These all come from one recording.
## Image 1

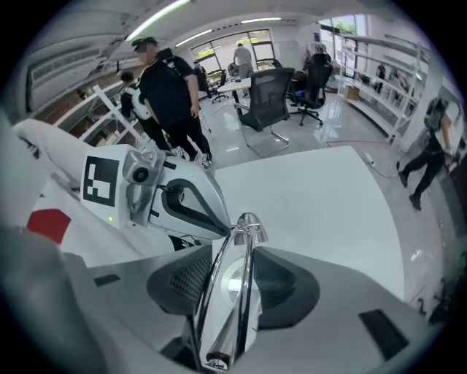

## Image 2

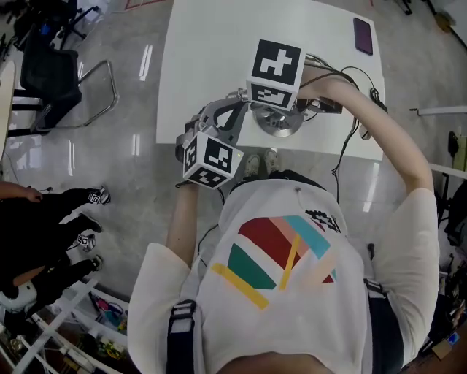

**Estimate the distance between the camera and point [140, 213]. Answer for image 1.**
Along the camera's viewing axis, point [140, 213] is 0.11 metres out.

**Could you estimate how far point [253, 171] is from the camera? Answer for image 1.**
The distance from the camera to point [253, 171] comes out to 0.40 metres.

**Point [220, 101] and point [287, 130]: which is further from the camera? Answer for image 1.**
Comparing how far point [220, 101] and point [287, 130] are from the camera, the farther is point [220, 101].

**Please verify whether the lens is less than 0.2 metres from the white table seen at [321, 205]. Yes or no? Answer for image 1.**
no

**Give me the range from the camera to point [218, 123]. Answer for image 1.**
The camera sees point [218, 123] at a depth of 2.40 metres.

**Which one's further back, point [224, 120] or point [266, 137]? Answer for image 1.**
Of point [224, 120] and point [266, 137], the one sitting further away is point [224, 120].

